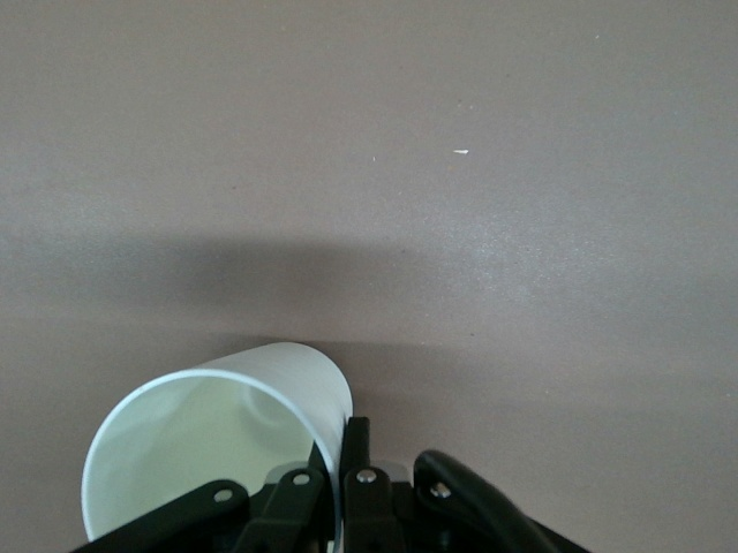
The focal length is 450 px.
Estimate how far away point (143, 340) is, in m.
0.206
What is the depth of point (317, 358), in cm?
18.8
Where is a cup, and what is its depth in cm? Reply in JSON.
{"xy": [247, 414], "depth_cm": 19.9}
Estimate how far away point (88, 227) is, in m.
0.205
